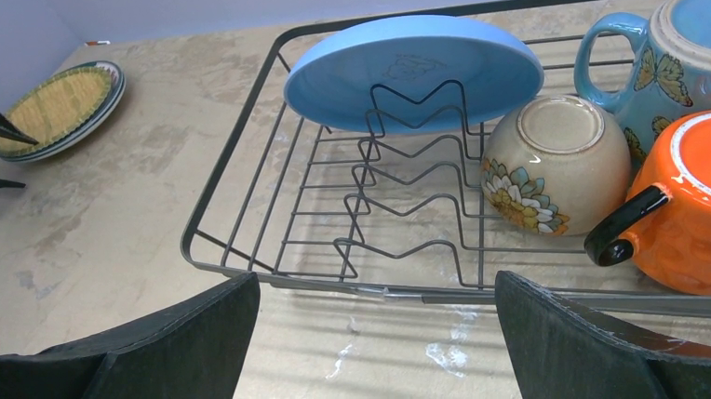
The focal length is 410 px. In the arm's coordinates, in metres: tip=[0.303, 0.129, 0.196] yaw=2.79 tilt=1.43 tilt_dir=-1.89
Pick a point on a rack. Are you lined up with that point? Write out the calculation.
Rack: pixel (377, 221)
Where the gripper would land, going straight down: (443, 390)
Error right in the image ≈ -0.044 m
Error up in the image ≈ 0.145 m
Image right, in the arm's axes = (cos(yaw), sin(yaw)) = (cos(2.79), sin(2.79)) = (-0.939, 0.344)
Image up, in the arm's axes = (-sin(yaw), cos(yaw)) = (-0.344, -0.939)
Move = error right * image right + error up * image up = -0.044 * (-0.939, 0.344) + 0.145 * (-0.344, -0.939) = (-0.009, -0.151) m
Goal = tip + move = (0.303, 0.129) + (-0.009, -0.151) = (0.294, -0.022) m
Length of the move = sqrt((-0.009)^2 + (-0.151)^2) = 0.151 m
Lined up (within 0.02 m)? 0.151 >= 0.02, so no
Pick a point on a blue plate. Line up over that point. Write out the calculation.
Blue plate: pixel (401, 52)
Where the gripper would land, going straight down: (443, 390)
Error right in the image ≈ 0.011 m (measured parallel to the ground, though from here the point appears left of the landing spot)
Error up in the image ≈ 0.204 m
Image right, in the arm's axes = (cos(yaw), sin(yaw)) = (cos(2.79), sin(2.79)) = (-0.939, 0.344)
Image up, in the arm's axes = (-sin(yaw), cos(yaw)) = (-0.344, -0.939)
Move = error right * image right + error up * image up = 0.011 * (-0.939, 0.344) + 0.204 * (-0.344, -0.939) = (-0.081, -0.188) m
Goal = tip + move = (0.303, 0.129) + (-0.081, -0.188) = (0.222, -0.059) m
Length of the move = sqrt((-0.081)^2 + (-0.188)^2) = 0.205 m
Lined up to begin with (within 0.02 m)? 0.205 >= 0.02, so no
